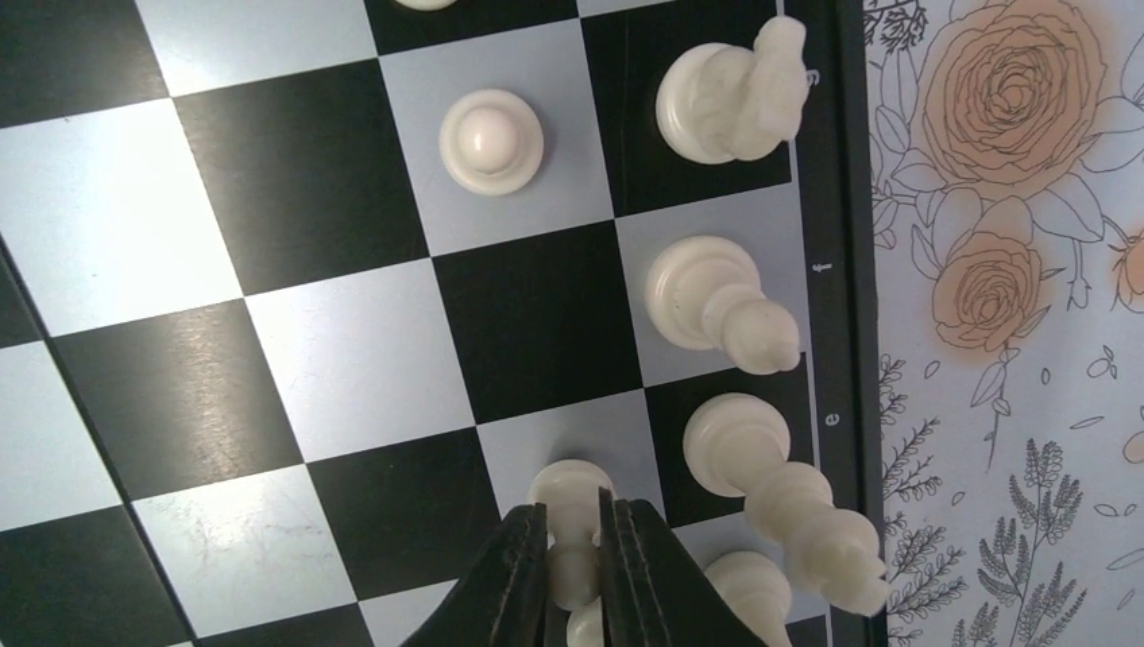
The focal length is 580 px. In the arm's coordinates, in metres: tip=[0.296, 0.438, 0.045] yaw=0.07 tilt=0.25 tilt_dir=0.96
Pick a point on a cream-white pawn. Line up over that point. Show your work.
Cream-white pawn: at (569, 481)
Going straight down, the gripper lands at: (586, 534)
Gap right in the picture ≈ -0.002 m
Gap up in the picture ≈ 0.002 m
Picture right, in the arm's axes = (cos(yaw), sin(yaw)) = (cos(0.07), sin(0.07)) = (0.998, 0.070)
Picture up, in the arm's axes = (-sin(yaw), cos(yaw)) = (-0.070, 0.998)
Move = gap right · picture right + gap up · picture up = -0.002 · (0.998, 0.070) + 0.002 · (-0.070, 0.998) = (-0.002, 0.002) m
Target = tip + move = (0.296, 0.438) + (-0.002, 0.002) = (0.294, 0.440) m
Distance to move = √((-0.002)² + 0.002²) = 0.003 m
Lined up before moving (within 0.02 m)? 0.003 < 0.02, so yes
